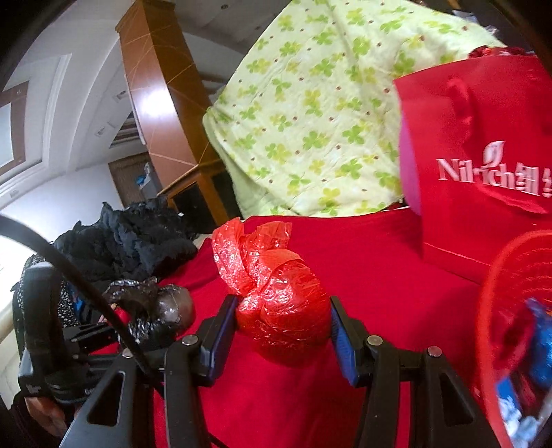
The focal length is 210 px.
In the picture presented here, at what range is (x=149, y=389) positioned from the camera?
0.184 feet

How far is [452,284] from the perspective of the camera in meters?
0.259

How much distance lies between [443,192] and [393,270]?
7.02 inches

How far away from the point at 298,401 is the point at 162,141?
136.7cm

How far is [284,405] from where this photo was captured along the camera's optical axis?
8.36 inches

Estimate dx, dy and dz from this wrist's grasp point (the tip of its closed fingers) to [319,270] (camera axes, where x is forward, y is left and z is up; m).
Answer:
(0.353, -0.092, -0.027)

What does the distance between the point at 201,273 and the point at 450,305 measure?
727 millimetres

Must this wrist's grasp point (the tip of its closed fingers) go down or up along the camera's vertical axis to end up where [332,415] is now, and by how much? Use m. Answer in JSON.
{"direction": "down", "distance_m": 0.161}

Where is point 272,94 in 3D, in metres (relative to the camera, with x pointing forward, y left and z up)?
(0.890, 0.040, 0.760)

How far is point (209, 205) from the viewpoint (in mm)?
1113

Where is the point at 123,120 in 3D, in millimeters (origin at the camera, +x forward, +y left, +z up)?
(2419, 2673, 2105)

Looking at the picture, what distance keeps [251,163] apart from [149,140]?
751mm

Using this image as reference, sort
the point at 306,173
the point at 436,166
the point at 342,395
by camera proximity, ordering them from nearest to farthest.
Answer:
the point at 342,395 → the point at 436,166 → the point at 306,173

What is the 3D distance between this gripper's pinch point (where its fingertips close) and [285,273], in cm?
3.8

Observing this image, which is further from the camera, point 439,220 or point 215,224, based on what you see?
point 215,224

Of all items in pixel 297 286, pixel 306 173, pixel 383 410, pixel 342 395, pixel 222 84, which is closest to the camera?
pixel 383 410

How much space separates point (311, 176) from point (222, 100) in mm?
731

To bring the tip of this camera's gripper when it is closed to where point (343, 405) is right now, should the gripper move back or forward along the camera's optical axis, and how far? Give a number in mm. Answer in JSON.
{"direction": "forward", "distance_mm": 55}

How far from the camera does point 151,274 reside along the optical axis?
68.3 cm

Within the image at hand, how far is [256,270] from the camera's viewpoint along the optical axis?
10.1 cm

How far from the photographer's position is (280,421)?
19.0 centimetres

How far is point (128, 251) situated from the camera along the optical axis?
710mm

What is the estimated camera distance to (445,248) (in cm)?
27.8

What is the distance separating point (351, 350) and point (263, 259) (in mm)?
59

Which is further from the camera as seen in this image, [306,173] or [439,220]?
[306,173]

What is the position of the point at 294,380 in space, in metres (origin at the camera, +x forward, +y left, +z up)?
(0.246, -0.020, -0.188)

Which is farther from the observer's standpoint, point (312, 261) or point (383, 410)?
point (312, 261)
